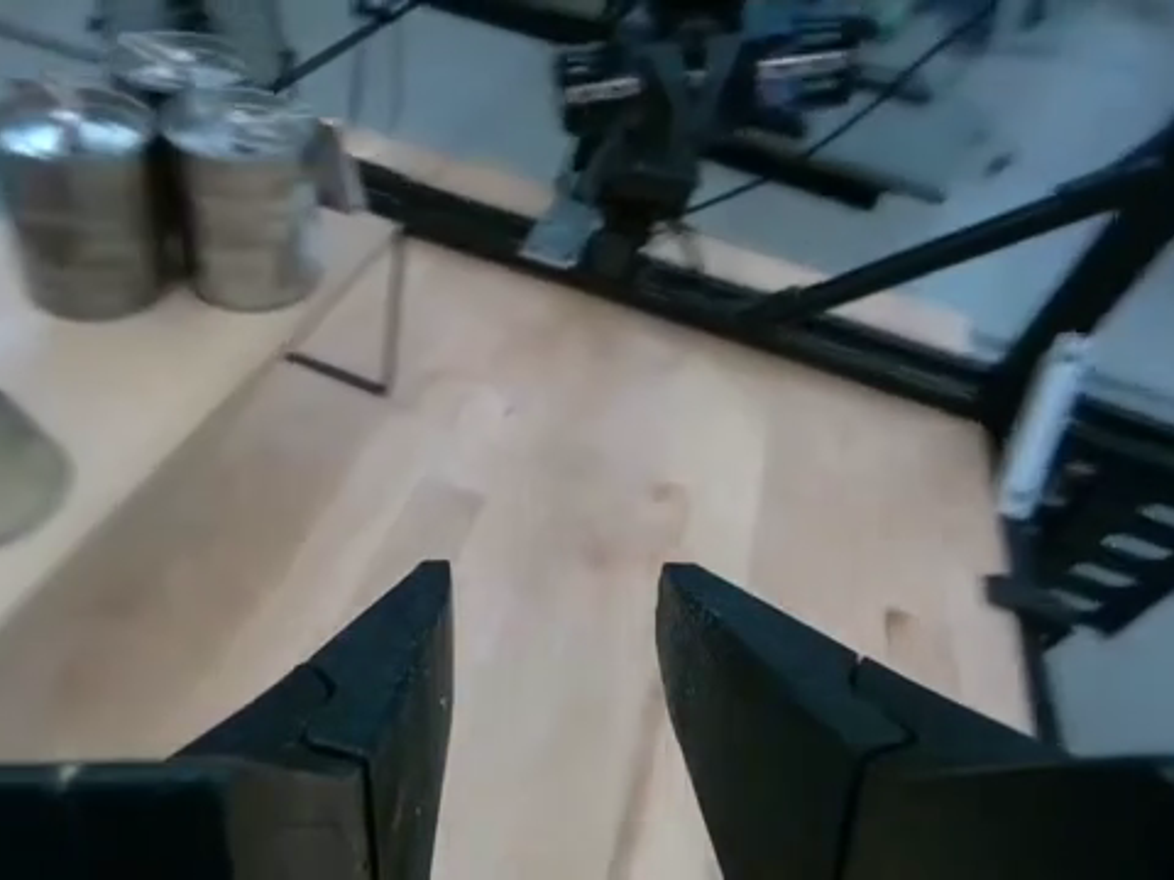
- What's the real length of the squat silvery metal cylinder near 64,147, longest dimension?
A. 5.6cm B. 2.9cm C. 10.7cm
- C
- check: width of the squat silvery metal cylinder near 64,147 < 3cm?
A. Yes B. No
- B
